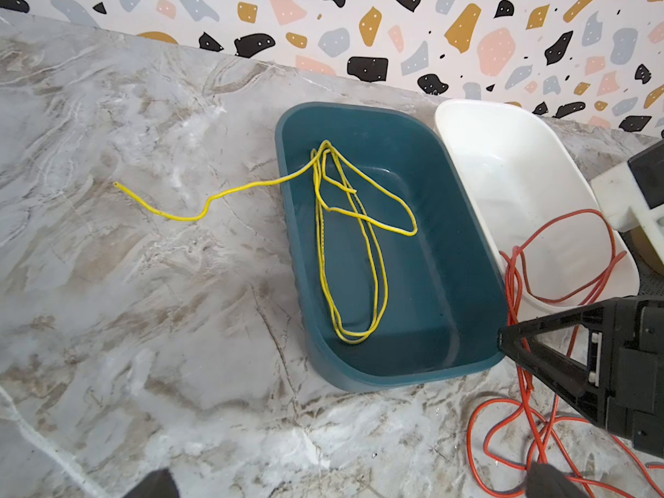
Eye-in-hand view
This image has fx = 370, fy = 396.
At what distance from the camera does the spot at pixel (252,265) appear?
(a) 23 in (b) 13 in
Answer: (b) 13 in
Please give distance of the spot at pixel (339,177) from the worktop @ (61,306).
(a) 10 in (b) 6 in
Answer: (a) 10 in
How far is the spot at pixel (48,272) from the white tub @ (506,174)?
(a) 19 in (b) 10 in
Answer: (a) 19 in
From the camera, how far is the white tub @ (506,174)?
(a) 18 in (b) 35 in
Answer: (a) 18 in
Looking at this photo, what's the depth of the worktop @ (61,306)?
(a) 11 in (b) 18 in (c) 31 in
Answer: (a) 11 in
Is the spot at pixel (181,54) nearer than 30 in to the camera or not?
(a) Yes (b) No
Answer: (a) Yes
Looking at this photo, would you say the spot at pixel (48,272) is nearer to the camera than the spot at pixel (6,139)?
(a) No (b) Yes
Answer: (b) Yes
